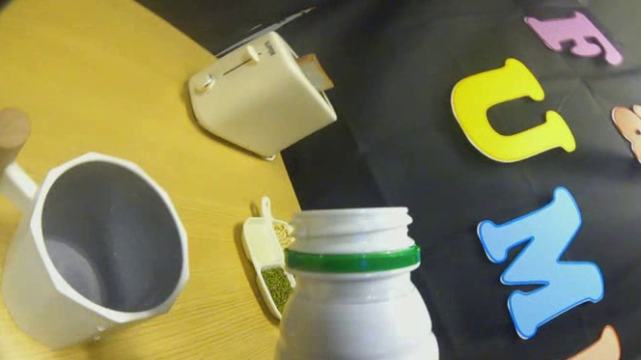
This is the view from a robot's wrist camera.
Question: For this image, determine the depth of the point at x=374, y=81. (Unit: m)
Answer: 0.744 metres

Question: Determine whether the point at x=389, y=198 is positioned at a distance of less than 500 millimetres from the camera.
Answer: Nope

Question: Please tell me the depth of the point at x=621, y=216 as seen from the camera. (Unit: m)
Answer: 0.496 metres

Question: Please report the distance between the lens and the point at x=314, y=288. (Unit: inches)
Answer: 3.2 inches

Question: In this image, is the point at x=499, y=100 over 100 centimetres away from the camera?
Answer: Nope

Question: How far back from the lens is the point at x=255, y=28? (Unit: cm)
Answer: 77.8 centimetres

